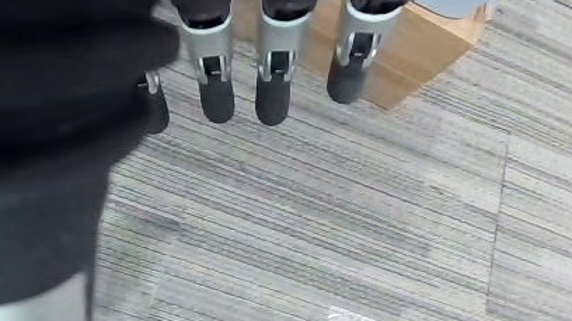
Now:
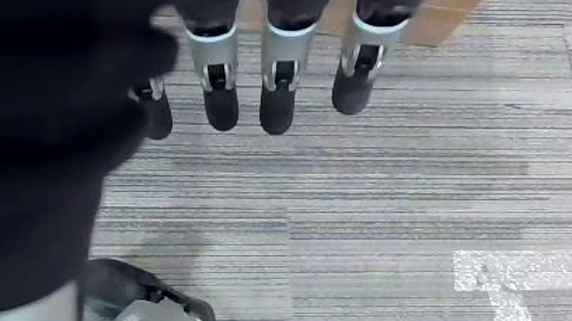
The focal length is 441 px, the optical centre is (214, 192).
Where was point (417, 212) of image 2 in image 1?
[311, 256]
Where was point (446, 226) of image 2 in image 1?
[333, 280]
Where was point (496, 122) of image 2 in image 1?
[416, 199]
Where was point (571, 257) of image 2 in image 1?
out of view
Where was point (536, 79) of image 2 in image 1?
[467, 172]
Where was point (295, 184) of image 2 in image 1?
[203, 188]
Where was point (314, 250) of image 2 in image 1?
[197, 259]
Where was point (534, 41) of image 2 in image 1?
[478, 137]
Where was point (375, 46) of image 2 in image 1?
on the gripper
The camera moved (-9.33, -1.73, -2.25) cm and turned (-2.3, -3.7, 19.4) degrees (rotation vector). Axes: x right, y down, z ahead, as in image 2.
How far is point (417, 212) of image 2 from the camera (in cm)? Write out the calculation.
Same point in image 1: (311, 256)
Lens distortion: small
Without the rotation = (311, 256) rotated by (2.3, 3.7, -19.4) degrees = (354, 198)
Disparity in x = 354 - 417 = -63 px
Pixels from centre = 354 - 214 = 140 px
Depth = (focal length * move right - pixels from centre * move ahead) / disparity = (441 * (-9.33) - 140 * (-2.25)) / (-63) = (-4114.53 - (-315)) / (-63) = -3799.53 / (-63) = 60.3 cm
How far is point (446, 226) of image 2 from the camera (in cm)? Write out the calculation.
Same point in image 1: (333, 280)
Lens distortion: small
Without the rotation = (333, 280) rotated by (2.3, 3.7, -19.4) degrees = (383, 214)
Disparity in x = 383 - 446 = -63 px
Pixels from centre = 383 - 214 = 169 px
Depth = (focal length * move right - pixels from centre * move ahead) / disparity = (441 * (-9.33) - 169 * (-2.25)) / (-63) = (-4114.53 - (-380.25)) / (-63) = -3734.28 / (-63) = 59.3 cm
